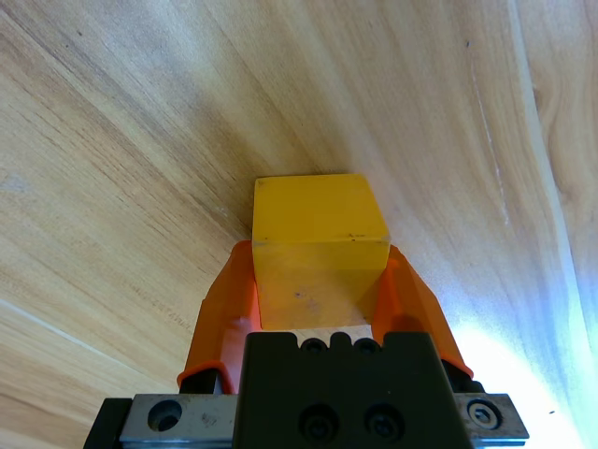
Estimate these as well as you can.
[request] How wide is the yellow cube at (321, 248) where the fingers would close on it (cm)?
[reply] 4.2
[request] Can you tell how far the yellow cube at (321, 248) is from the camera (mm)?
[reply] 110
